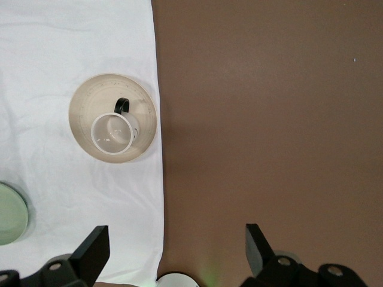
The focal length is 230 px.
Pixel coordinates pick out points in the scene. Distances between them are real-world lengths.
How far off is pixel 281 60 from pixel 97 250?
572mm

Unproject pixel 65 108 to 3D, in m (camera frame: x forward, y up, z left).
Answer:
(0.601, 0.092, 0.334)

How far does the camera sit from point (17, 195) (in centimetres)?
64.8

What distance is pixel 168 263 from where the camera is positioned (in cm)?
69.7

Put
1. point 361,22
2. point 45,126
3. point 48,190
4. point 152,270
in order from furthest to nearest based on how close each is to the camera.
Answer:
1. point 152,270
2. point 48,190
3. point 45,126
4. point 361,22

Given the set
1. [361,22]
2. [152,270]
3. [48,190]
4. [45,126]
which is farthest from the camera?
[152,270]

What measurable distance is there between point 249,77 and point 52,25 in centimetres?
49.7

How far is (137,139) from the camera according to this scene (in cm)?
60.3

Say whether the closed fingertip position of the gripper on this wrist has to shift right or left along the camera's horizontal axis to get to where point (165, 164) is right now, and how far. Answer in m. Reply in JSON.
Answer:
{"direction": "left", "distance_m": 0.062}

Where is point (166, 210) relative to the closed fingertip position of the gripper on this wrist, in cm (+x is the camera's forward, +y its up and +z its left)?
(49.5, -12.9, 6.2)

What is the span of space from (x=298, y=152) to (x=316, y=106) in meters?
0.126

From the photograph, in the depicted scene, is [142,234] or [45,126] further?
[142,234]

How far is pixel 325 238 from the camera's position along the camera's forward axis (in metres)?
0.658

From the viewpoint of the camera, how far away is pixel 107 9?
54.5 centimetres

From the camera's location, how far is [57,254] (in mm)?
698

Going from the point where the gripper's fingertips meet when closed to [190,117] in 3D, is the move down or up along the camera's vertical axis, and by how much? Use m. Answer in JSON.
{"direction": "up", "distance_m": 0.128}

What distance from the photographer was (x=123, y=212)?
25.86 inches

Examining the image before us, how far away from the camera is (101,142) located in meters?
0.547

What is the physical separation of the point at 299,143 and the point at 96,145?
0.504 meters

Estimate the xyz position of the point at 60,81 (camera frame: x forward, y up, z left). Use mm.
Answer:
(586, 160, 337)

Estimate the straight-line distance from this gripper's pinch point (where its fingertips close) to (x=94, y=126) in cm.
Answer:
41.8

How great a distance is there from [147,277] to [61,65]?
25.47 inches

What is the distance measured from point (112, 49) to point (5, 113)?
34.0cm

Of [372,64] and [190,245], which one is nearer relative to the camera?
[372,64]

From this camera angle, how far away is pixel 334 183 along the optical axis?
2.038 ft

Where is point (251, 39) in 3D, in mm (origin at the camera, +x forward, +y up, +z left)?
(552, 251, -141)
